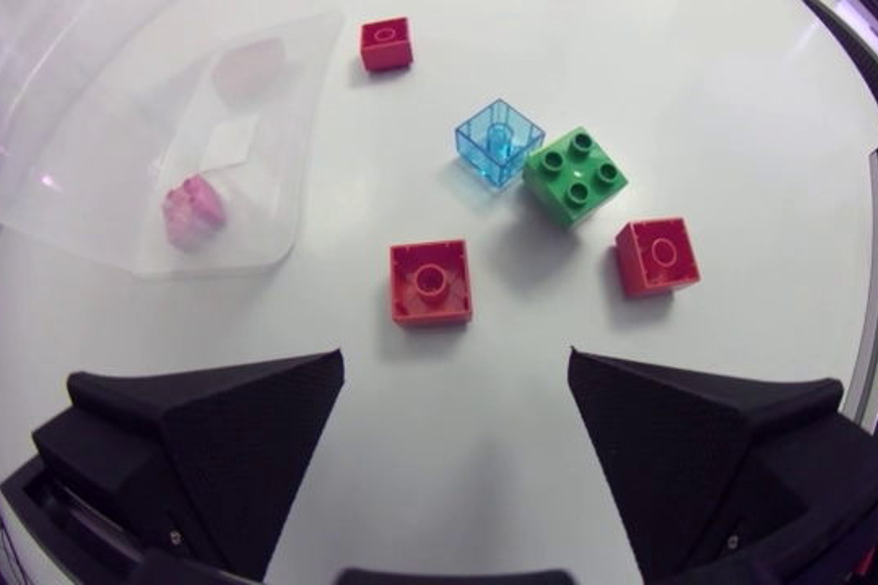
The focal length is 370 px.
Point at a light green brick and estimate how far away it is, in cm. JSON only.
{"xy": [579, 174], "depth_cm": 13.8}
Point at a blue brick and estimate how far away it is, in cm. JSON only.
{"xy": [498, 137], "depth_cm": 16.9}
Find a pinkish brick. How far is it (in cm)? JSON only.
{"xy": [191, 213], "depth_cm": 17.2}
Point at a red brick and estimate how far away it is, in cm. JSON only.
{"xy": [433, 281], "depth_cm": 15.6}
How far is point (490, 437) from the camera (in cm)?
14.7
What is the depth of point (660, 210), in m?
0.18
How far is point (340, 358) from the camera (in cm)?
11.4
